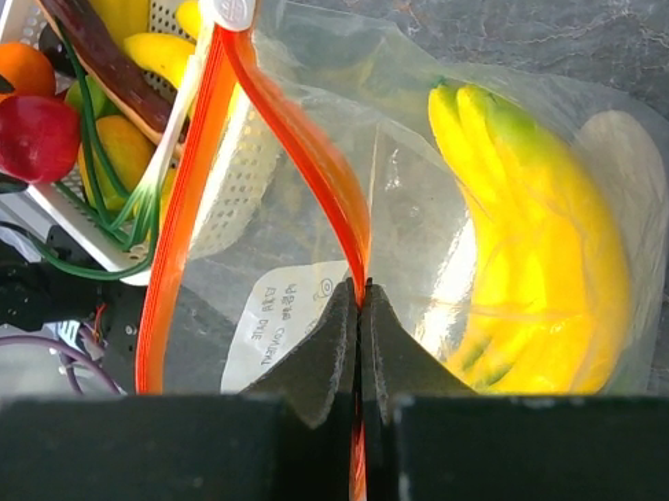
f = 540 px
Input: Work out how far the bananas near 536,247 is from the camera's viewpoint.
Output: The camera is 23.3 centimeters from the bananas near 536,247.
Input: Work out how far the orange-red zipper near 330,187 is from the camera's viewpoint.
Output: The camera is 14.6 centimeters from the orange-red zipper near 330,187.
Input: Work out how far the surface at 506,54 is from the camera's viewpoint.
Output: The camera is 34.7 centimeters from the surface at 506,54.
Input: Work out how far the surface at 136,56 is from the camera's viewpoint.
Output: The camera is 45.1 centimeters from the surface at 136,56.
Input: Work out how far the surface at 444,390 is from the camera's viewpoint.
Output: The camera is 7.8 centimeters from the surface at 444,390.
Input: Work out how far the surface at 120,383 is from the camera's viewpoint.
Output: The camera is 57.3 centimeters from the surface at 120,383.
